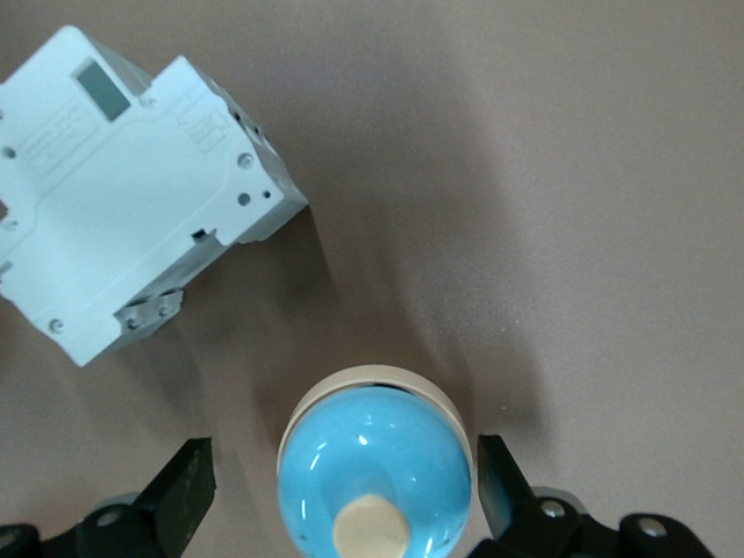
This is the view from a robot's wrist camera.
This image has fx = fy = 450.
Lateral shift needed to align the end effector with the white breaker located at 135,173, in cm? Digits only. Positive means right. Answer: -5.0
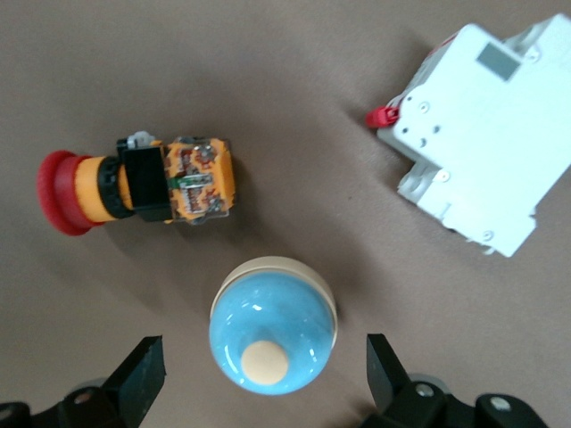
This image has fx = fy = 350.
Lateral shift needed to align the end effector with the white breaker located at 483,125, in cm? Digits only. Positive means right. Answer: 8.0
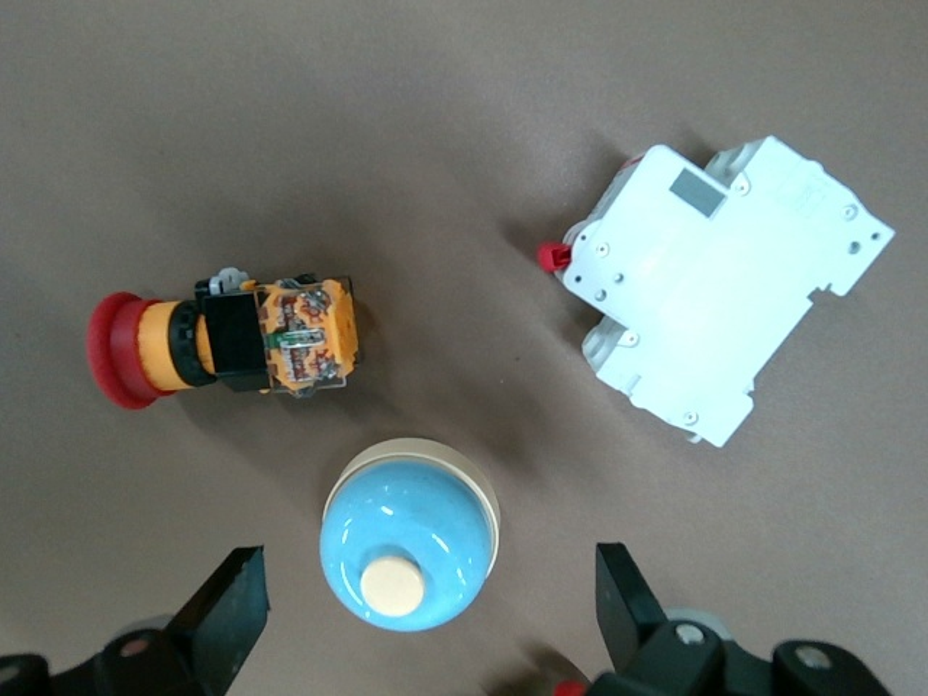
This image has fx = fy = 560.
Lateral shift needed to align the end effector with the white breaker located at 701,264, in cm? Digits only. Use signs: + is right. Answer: 7.3
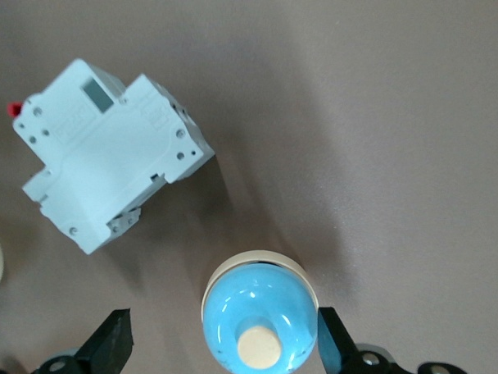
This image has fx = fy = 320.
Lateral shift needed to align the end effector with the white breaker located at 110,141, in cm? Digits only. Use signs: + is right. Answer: -4.8
